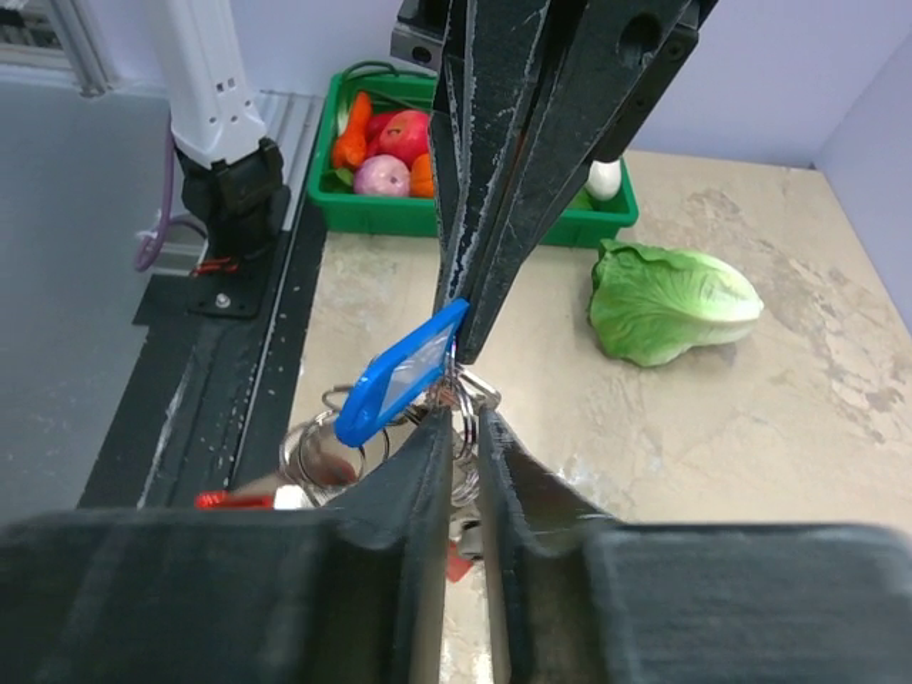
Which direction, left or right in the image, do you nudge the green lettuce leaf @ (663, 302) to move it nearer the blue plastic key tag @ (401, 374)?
Left.
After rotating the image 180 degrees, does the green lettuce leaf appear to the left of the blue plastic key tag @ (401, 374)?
Yes.
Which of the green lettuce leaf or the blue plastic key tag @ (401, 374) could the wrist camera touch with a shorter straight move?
The blue plastic key tag.
